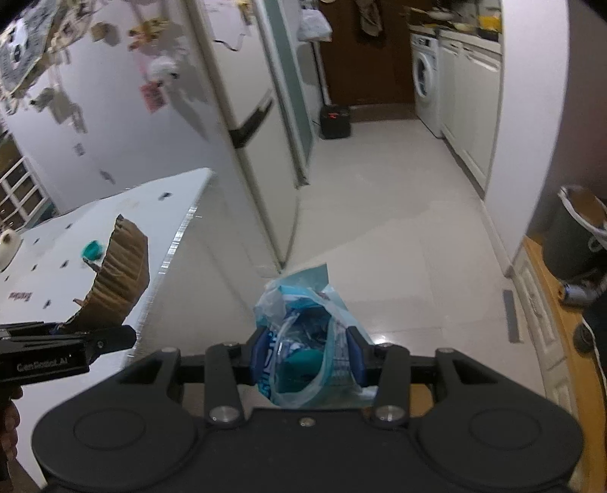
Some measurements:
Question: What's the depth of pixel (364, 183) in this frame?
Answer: 168.3 cm

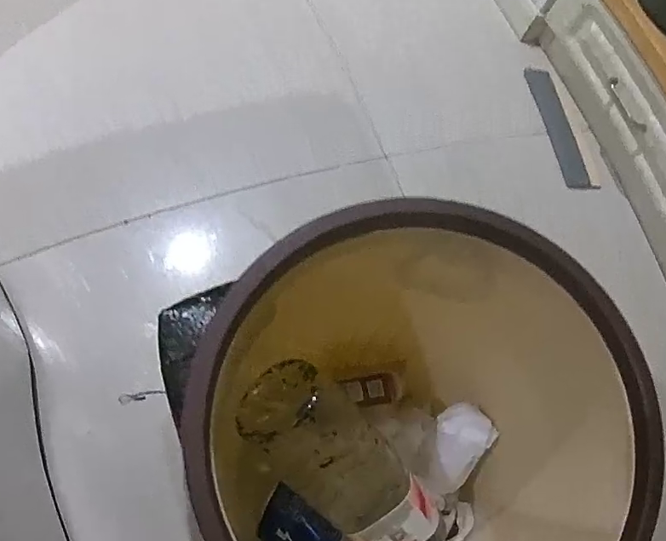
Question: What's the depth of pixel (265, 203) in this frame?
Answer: 90.2 cm

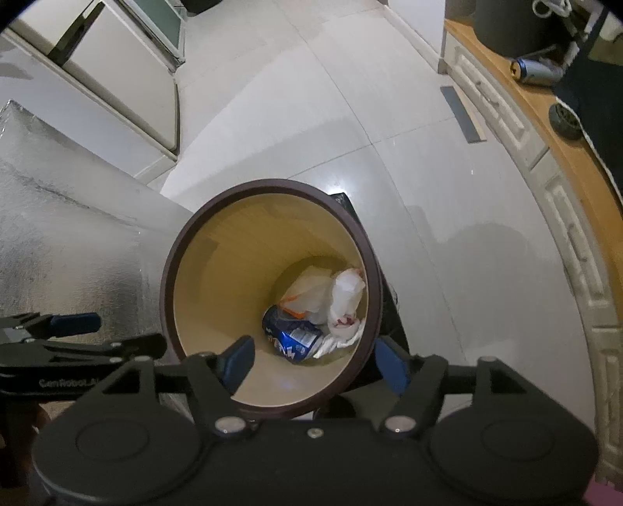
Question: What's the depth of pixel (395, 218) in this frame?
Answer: 77.8 cm

